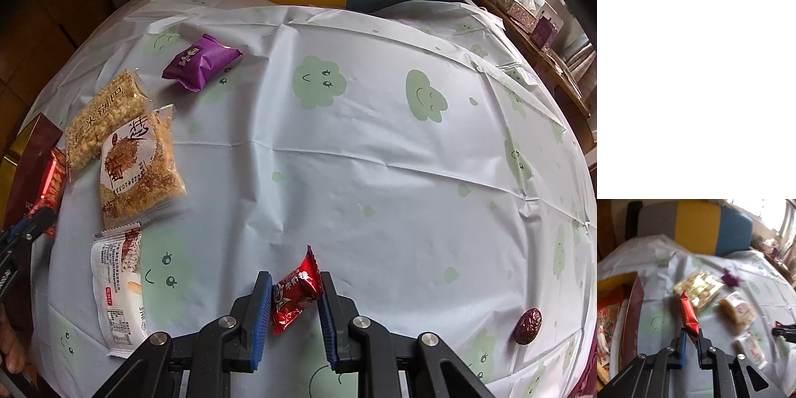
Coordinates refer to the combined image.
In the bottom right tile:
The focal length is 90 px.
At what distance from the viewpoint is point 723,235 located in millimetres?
692

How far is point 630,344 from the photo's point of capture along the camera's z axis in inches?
3.46

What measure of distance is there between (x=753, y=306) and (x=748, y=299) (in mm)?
27

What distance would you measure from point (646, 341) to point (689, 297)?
0.108m

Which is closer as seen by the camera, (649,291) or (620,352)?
(620,352)

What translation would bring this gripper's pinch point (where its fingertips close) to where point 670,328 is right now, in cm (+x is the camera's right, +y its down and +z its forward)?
(-3.6, 0.6, 2.5)

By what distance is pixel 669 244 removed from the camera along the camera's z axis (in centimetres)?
56.5

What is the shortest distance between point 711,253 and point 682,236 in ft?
1.003

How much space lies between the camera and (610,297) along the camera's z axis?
15.5 cm

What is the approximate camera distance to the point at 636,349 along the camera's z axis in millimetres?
102

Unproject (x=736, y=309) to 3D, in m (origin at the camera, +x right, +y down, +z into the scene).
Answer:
(0.077, 0.020, 0.170)

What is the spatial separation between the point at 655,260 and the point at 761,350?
1.251 ft

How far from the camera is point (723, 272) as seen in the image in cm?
28.1

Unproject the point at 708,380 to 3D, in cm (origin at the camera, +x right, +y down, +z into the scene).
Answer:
(2.1, 12.2, 10.0)

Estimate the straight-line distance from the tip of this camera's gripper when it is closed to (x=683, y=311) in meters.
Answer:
0.030

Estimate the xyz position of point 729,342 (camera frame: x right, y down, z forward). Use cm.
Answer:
(6.0, 7.7, 14.6)

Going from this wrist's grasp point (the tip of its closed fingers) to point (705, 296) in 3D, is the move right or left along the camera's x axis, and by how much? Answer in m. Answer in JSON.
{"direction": "right", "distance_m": 0.026}

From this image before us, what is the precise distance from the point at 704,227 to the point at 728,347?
86.2 centimetres

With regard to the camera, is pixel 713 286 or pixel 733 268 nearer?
pixel 713 286

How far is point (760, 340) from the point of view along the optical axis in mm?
158

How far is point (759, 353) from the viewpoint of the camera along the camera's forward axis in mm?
126

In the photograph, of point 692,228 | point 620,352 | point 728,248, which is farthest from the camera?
point 728,248

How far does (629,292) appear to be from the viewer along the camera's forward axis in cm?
17.3

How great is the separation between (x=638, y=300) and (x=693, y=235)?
2.547 feet

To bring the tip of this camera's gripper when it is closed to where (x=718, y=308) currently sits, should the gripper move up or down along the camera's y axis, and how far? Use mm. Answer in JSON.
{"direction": "up", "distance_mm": 25}

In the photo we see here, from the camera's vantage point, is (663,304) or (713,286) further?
(713,286)

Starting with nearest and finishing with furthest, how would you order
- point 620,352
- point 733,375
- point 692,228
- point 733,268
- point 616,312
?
point 733,375
point 620,352
point 616,312
point 733,268
point 692,228
